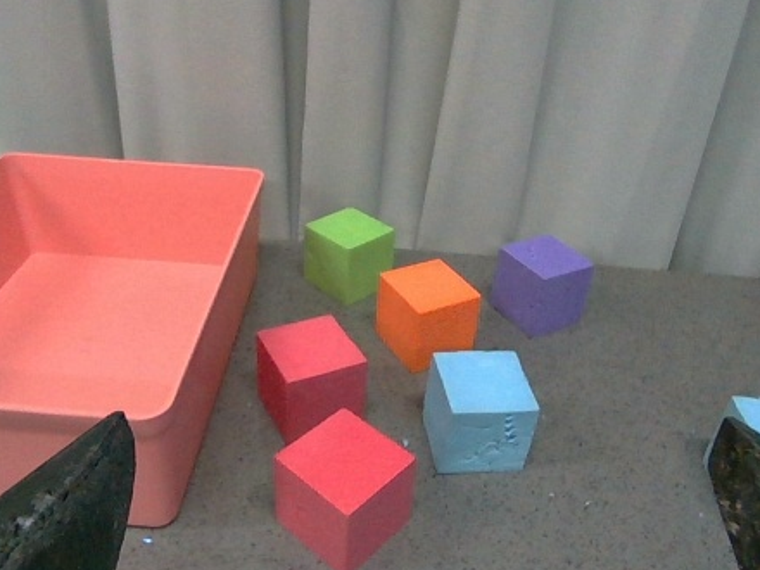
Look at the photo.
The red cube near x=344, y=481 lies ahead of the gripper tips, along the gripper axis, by 20.3 centimeters.
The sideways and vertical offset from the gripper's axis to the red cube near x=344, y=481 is 1.5 centimeters left and 20.1 centimeters down.
